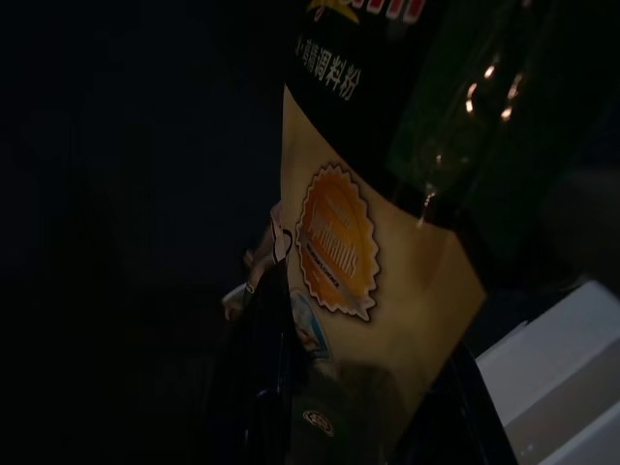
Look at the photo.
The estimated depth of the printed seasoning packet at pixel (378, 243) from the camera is 0.059 m.
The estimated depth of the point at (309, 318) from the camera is 0.069 m.
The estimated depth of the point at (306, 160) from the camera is 0.067 m.
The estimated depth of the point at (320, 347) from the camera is 0.069 m.
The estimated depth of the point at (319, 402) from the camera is 0.073 m.
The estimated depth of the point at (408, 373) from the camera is 0.061 m.
